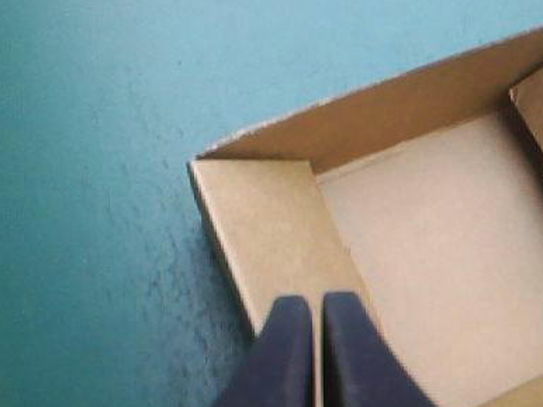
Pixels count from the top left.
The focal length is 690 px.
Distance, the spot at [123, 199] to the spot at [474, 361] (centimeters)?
I'd say 24.7 cm.
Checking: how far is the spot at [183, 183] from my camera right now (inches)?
Looks like 18.4 in.
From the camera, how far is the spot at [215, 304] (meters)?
The camera is 0.442 m from the spot at [215, 304].
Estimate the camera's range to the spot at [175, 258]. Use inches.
The spot at [175, 258] sits about 17.8 in away.
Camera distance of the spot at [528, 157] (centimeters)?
47.9 cm or so.
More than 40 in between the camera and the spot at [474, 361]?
No
